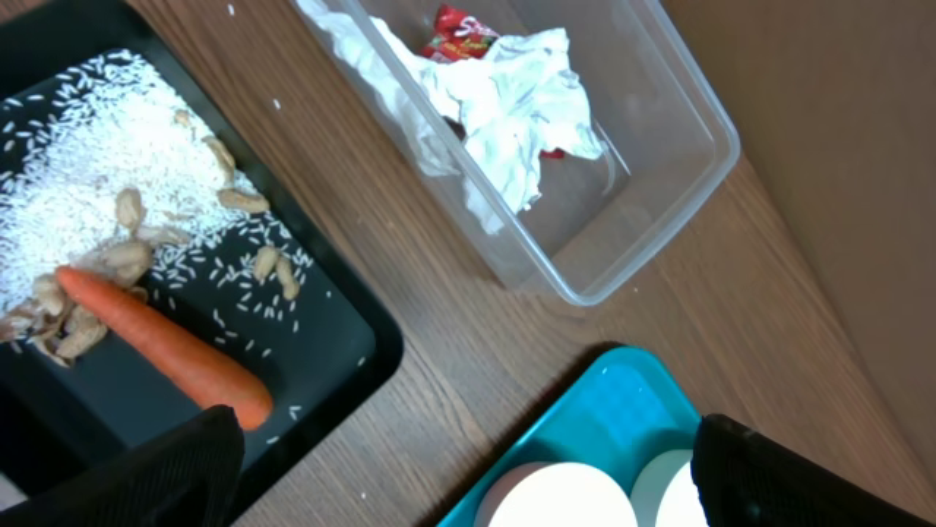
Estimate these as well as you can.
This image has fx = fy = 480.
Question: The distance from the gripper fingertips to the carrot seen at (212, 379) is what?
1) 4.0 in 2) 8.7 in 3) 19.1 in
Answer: 2

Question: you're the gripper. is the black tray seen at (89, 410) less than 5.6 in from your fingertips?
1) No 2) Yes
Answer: 1

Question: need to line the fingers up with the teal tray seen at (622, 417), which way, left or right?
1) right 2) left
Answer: 1

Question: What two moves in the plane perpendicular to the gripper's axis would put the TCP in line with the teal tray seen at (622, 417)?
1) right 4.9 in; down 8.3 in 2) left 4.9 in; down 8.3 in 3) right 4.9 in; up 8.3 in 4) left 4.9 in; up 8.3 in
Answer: 1

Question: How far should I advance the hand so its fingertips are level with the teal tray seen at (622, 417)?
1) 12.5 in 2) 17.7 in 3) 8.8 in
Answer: 3

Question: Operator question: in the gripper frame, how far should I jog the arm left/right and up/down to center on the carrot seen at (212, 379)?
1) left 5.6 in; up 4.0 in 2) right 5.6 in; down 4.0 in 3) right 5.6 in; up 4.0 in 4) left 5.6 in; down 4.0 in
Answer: 4

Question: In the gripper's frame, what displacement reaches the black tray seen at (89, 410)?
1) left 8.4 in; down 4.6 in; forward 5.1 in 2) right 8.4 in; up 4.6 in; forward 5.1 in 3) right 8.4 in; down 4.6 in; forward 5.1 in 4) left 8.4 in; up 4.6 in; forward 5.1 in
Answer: 1

